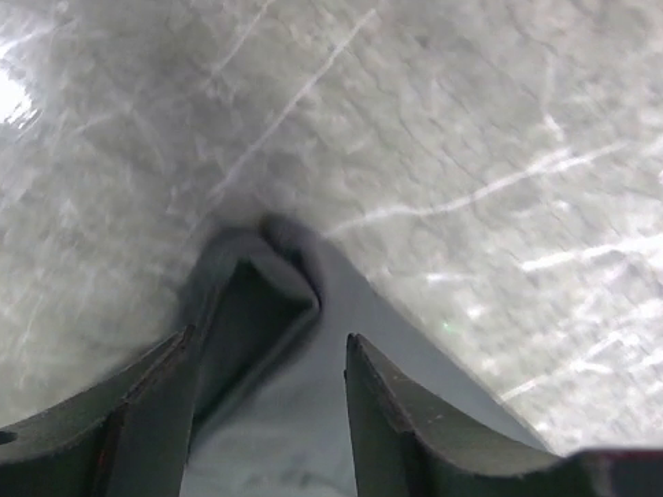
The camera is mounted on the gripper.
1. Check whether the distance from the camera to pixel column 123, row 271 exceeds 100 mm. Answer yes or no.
Yes.
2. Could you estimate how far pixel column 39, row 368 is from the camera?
Around 172 mm.
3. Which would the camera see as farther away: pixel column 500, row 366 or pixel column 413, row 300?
Pixel column 500, row 366.
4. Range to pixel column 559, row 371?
Around 274 mm.
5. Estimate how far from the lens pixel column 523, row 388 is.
Around 271 mm.
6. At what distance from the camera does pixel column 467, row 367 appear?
Around 248 mm.
